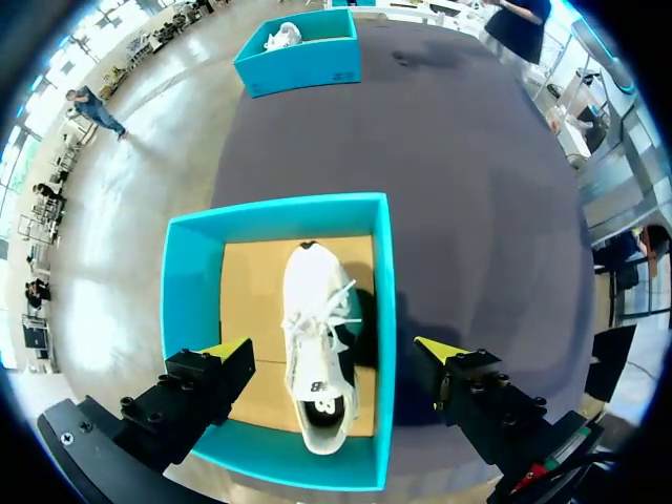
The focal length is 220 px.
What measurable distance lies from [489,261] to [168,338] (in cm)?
53.2

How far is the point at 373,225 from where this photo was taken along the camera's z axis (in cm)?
31.1

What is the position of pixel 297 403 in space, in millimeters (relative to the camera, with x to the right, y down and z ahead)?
(-47, 186, 236)

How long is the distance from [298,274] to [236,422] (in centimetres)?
33.2

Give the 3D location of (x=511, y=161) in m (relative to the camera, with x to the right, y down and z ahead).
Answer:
(0.413, -0.223, 0.357)

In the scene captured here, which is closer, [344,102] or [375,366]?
[375,366]

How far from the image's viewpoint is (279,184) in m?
0.401

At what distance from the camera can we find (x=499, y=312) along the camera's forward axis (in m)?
0.309

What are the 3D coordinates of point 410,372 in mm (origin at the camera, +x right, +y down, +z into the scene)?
(123, 187, 312)

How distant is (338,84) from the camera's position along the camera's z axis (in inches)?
17.52

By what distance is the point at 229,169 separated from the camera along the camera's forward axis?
427 mm

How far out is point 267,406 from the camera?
0.322 meters

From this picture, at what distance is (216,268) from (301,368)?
0.244m

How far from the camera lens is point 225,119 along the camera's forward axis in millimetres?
1513

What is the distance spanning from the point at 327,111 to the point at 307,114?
0.046 metres

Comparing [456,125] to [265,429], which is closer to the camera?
[265,429]

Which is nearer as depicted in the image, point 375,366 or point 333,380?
point 333,380

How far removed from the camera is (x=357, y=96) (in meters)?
0.429

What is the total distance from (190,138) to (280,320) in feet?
6.954

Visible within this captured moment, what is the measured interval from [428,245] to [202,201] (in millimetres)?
1547

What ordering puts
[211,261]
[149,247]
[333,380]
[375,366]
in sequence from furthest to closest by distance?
[149,247] → [211,261] → [375,366] → [333,380]

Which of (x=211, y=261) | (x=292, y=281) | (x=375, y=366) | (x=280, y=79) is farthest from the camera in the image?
(x=280, y=79)

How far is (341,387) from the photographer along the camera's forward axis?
226mm
